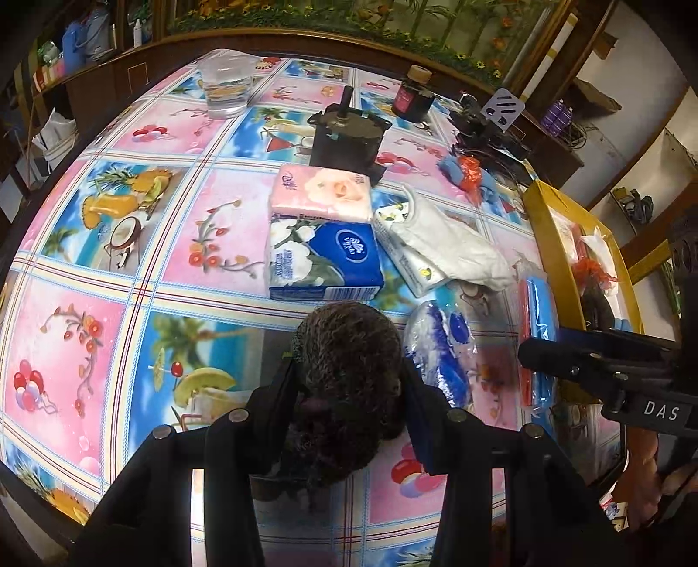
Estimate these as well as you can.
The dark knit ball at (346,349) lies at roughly 0.085 m from the camera.
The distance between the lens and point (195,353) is 0.144 m.
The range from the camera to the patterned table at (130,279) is 0.149 m.
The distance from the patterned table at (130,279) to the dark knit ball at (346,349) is 0.173 m.
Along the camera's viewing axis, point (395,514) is 0.125 m out.
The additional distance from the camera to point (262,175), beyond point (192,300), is 0.065 m.
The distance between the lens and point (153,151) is 0.204 m.
